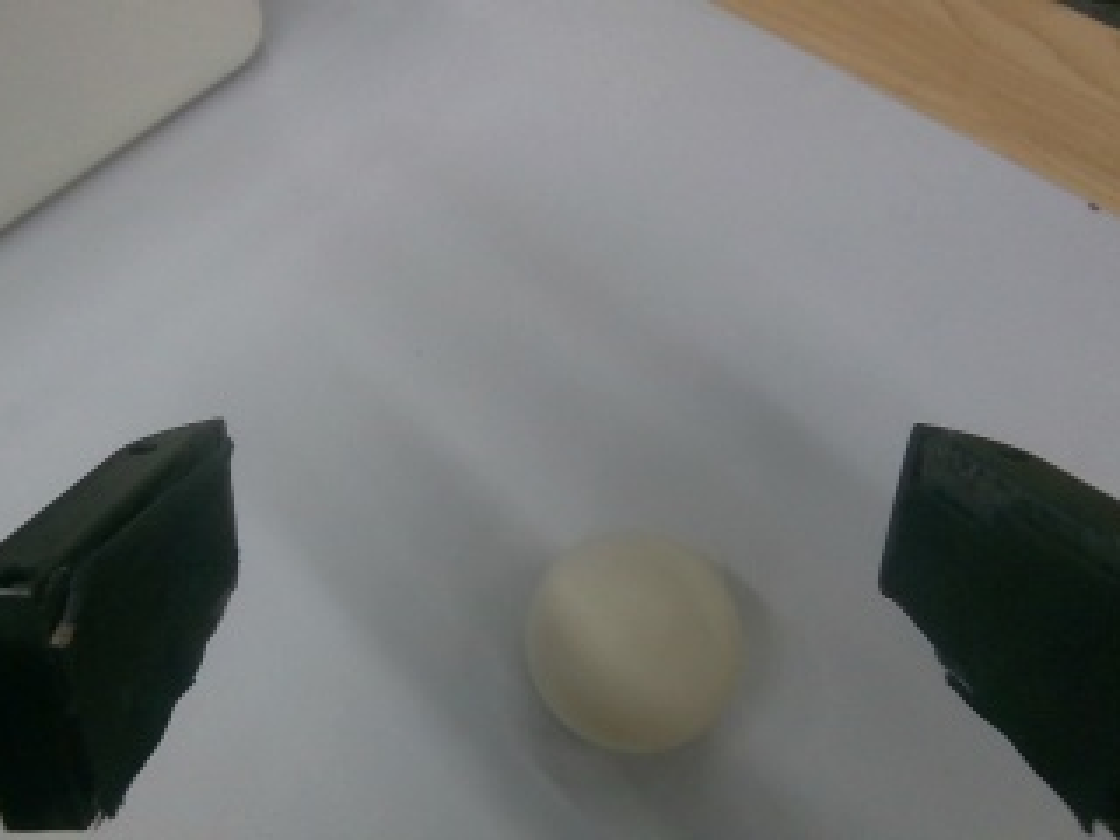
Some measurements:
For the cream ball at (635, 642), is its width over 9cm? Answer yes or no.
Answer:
no
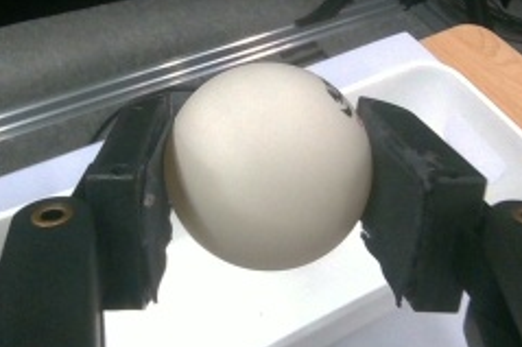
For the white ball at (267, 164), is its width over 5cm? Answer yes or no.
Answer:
no
